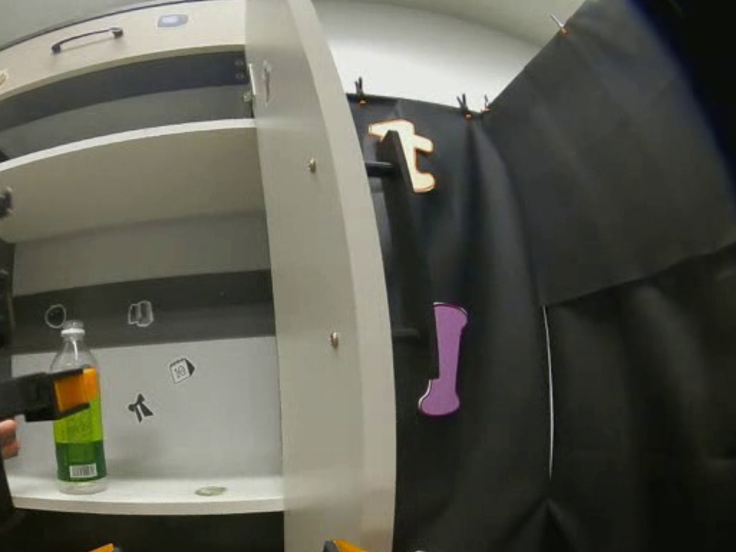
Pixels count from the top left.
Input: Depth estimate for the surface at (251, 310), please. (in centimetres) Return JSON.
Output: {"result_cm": 70.3}
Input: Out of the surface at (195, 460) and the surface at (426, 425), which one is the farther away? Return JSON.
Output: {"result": "surface at (426, 425)"}
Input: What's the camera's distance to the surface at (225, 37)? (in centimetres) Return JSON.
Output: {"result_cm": 51.5}
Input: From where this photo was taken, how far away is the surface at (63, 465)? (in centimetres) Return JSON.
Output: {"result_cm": 38.3}
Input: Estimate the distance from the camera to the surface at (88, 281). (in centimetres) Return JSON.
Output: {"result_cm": 67.0}
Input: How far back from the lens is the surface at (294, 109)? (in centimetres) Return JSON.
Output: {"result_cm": 26.5}
